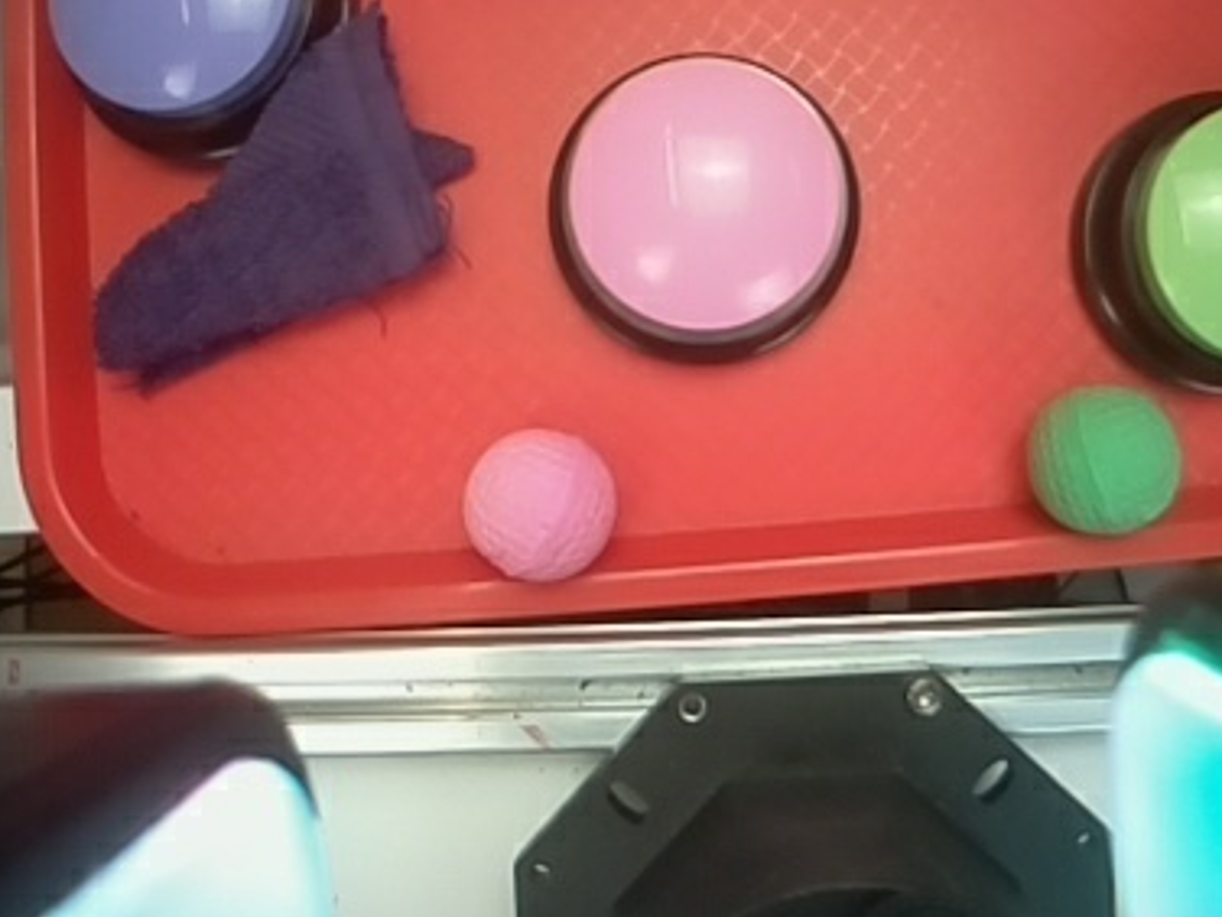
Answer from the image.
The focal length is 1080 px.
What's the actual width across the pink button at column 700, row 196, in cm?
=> 7.9
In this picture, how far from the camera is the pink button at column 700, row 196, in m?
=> 0.283
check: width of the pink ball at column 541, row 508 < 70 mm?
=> Yes.
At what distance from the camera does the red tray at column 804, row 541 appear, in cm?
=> 30.5
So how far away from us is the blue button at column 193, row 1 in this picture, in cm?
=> 28.7
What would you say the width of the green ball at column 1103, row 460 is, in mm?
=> 40
